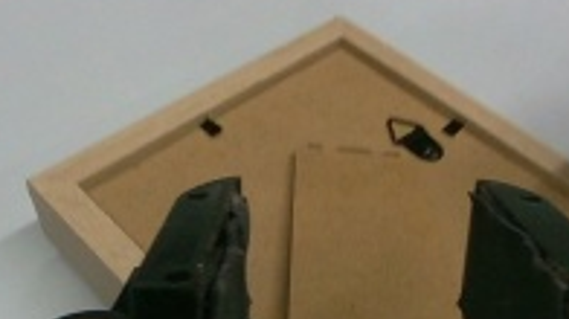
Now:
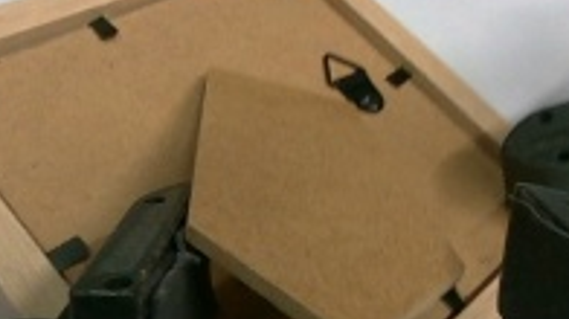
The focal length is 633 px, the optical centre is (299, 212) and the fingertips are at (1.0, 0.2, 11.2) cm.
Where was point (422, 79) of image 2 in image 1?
[473, 126]
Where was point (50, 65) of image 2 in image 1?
[177, 162]
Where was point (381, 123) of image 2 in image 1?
[442, 168]
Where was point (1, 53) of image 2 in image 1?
[141, 159]
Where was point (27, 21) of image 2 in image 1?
[156, 131]
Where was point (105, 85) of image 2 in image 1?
[219, 171]
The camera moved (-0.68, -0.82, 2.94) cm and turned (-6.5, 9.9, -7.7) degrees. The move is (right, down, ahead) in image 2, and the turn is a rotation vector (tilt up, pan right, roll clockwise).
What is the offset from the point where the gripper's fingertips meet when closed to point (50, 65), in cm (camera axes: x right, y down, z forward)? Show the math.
Match in image 1: (177, 162)
Lens distortion: small
Without the rotation = (177, 162) rotated by (6.5, -9.9, 7.7) degrees = (69, 60)
Disparity in x = 69 - 50 = 19 px
Pixels from centre = 69 - 299 = -230 px
Depth = (focal length × move right - pixels from centre × move ahead) / disparity = (633 × (-0.68) - (-230) × 2.94) / 19 = (-430.44 - (-676.2)) / 19 = 245.76 / 19 = 12.9 cm
Right of the camera = (x - centre x) × depth / focal length = (50 - 299) × 12.9 / 633 = -5.1 cm
Down from the camera = (y - centre y) × depth / focal length = (65 - 212) × 12.9 / 633 = -3.0 cm
Offset = (right, down, depth) - fingertips = (-5.1, -3.0, 12.9) - (1.0, 0.2, 11.2) = (-6.1, -3.2, 1.7) cm
Between the fingers? no
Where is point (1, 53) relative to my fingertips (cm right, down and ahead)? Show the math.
Match in image 1: (141, 159)
Lens distortion: small
Without the rotation = (141, 159) rotated by (6.5, -9.9, 7.7) degrees = (29, 50)
Disparity in x = 29 - 1 = 28 px
Pixels from centre = 29 - 299 = -270 px
Depth = (focal length × move right - pixels from centre × move ahead) / disparity = (633 × (-0.68) - (-270) × 2.94) / 28 = (-430.44 - (-793.8)) / 28 = 363.36 / 28 = 13.0 cm
Right of the camera = (x - centre x) × depth / focal length = (1 - 299) × 13.0 / 633 = -6.1 cm
Down from the camera = (y - centre y) × depth / focal length = (53 - 212) × 13.0 / 633 = -3.3 cm
Offset = (right, down, depth) - fingertips = (-6.1, -3.3, 13.0) - (1.0, 0.2, 11.2) = (-7.1, -3.5, 1.8) cm
Between the fingers? no
